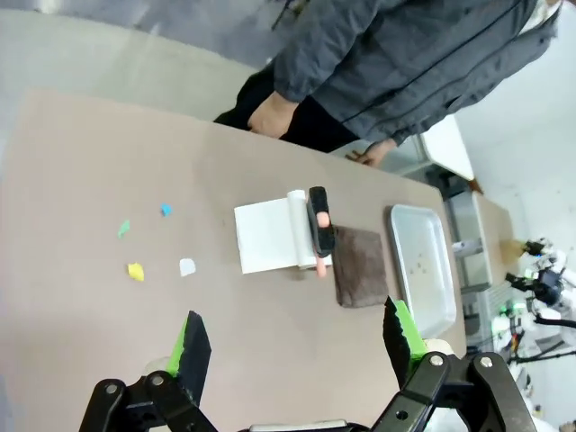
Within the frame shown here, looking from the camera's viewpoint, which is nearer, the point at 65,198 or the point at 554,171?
the point at 65,198

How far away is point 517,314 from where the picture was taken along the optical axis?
1914 mm

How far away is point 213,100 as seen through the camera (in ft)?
5.571

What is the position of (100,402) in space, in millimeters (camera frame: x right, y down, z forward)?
(-60, 52, 78)

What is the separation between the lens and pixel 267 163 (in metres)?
0.564

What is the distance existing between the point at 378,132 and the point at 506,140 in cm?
352.8

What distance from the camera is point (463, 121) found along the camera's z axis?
10.315 feet

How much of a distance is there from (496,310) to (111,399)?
236.9 cm

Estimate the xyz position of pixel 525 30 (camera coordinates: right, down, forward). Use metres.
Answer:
(0.470, -0.413, 0.446)

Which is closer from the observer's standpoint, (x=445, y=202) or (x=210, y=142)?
(x=210, y=142)

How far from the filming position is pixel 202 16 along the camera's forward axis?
1.802m

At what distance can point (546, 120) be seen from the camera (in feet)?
8.962

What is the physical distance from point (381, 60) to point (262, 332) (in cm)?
53.1

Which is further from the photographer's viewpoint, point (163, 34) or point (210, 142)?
point (163, 34)

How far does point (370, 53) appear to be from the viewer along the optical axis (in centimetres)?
54.5

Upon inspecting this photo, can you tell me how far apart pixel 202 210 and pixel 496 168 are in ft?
13.115

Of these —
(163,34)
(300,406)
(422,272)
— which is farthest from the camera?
(163,34)

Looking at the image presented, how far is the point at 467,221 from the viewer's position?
12.045 ft

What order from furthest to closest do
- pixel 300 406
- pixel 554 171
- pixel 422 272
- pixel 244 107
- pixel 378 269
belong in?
pixel 554 171 → pixel 422 272 → pixel 244 107 → pixel 378 269 → pixel 300 406

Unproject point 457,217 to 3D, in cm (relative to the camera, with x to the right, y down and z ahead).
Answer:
(207.7, -19.7, 378.4)

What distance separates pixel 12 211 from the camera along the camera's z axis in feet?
0.897

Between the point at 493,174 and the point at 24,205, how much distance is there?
13.885ft

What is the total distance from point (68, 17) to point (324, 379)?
1.950m
